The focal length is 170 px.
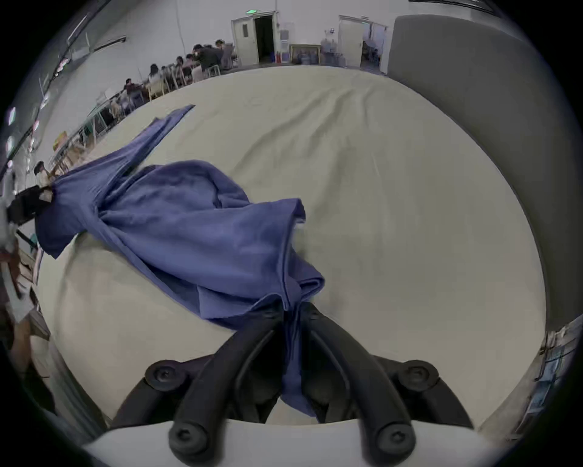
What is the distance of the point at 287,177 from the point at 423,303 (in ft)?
0.61

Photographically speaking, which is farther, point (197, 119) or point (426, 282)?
point (197, 119)

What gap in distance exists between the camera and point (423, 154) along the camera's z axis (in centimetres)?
21.6

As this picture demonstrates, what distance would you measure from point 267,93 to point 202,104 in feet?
0.66

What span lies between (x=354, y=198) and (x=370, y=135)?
15.4 centimetres

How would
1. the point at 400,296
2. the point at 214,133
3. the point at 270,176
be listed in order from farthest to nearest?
the point at 214,133
the point at 270,176
the point at 400,296

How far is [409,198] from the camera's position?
169mm

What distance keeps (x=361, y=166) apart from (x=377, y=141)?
3.32 inches

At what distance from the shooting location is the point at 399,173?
189 millimetres

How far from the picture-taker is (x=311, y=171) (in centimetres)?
19.0

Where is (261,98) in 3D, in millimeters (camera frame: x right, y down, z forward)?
(-73, -333, 338)

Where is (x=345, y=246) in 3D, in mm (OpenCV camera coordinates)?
(47, 11, 145)

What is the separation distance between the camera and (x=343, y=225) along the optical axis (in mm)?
155

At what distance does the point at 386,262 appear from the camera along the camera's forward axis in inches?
5.37

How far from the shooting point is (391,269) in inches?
5.24

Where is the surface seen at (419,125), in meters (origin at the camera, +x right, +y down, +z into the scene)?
(0.303, -0.257, 0.280)

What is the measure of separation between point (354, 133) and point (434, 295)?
0.25 meters

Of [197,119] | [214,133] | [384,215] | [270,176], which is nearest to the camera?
[384,215]

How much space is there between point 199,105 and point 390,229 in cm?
58.3

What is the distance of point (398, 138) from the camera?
0.776ft

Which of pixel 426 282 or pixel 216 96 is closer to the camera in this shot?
pixel 426 282

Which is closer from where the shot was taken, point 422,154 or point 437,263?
point 437,263

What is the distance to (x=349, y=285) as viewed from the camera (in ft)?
0.42
